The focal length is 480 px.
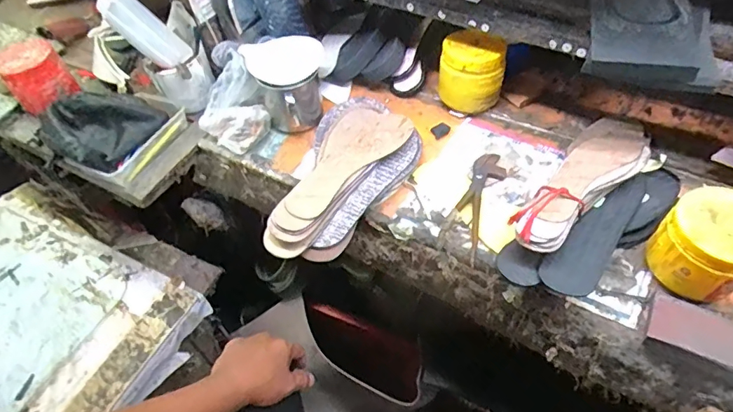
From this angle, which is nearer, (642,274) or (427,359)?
(642,274)

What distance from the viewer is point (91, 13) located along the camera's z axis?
35.46 inches

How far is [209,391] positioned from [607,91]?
70.1cm

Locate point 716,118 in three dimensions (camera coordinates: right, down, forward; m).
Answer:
(0.512, -0.128, 0.703)

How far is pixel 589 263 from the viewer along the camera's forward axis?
528mm

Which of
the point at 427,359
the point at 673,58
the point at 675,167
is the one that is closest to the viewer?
the point at 673,58

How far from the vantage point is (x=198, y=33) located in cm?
75.5

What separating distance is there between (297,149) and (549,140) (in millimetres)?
371

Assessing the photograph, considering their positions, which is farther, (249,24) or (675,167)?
(249,24)

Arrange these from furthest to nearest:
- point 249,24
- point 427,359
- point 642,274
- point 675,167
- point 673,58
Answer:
point 427,359 > point 249,24 > point 675,167 > point 642,274 > point 673,58

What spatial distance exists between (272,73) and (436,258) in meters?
0.38

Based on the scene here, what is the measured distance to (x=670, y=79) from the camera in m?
0.49

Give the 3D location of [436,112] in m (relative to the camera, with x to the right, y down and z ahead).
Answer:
(0.110, -0.147, 0.755)

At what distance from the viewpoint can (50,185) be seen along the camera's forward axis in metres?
0.80

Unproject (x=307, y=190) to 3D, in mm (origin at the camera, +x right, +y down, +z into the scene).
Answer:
(-75, -19, 615)

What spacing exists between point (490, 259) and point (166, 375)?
21.06 inches

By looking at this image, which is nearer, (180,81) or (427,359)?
(180,81)

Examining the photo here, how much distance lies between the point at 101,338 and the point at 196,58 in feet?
1.48

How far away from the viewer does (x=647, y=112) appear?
28.37 inches

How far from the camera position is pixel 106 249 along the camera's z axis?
80.9cm

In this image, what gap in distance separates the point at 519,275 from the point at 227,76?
1.651 ft

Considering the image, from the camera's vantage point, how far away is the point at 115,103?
717 mm

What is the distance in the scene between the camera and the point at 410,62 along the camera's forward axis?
78.1cm
